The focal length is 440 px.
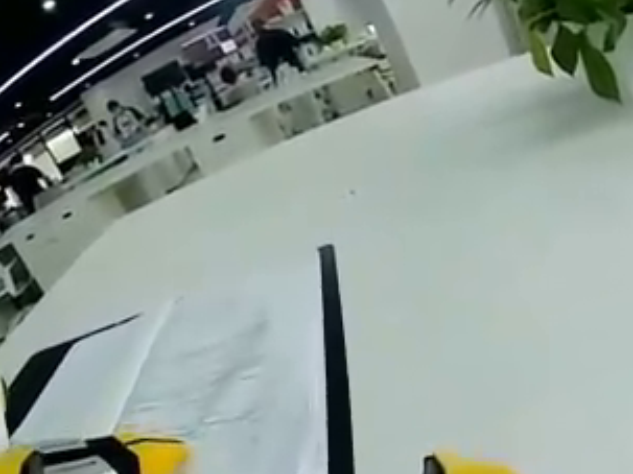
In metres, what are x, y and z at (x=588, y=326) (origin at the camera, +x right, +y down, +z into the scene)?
(0.184, 0.053, 0.249)

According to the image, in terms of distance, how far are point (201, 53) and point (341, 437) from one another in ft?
17.80

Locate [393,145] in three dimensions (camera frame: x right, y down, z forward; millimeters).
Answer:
(139, -160, 755)

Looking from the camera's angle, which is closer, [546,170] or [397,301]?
[397,301]

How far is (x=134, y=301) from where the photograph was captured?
587 millimetres

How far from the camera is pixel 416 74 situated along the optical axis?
2673 millimetres

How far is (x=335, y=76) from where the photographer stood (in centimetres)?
251.5

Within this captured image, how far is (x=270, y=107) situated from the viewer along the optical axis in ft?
8.15

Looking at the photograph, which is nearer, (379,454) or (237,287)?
(379,454)

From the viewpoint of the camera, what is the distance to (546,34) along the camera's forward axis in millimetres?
549

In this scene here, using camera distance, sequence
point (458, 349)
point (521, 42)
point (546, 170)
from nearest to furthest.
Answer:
1. point (458, 349)
2. point (546, 170)
3. point (521, 42)

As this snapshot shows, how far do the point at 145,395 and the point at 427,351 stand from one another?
24.2cm

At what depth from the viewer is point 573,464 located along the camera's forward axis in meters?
0.17

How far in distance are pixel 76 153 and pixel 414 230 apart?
576.8 centimetres

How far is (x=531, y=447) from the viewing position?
0.642 ft

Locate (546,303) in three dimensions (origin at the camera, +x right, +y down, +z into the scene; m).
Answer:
(0.168, 0.043, 0.285)

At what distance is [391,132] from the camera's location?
0.83 m

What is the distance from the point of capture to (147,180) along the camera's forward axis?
3.46 meters

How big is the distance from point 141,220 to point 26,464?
1.08 meters

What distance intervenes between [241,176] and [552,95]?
693 millimetres

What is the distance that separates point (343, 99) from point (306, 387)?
16.136 feet

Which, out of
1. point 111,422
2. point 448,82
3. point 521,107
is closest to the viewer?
point 111,422

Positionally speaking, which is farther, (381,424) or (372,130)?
(372,130)
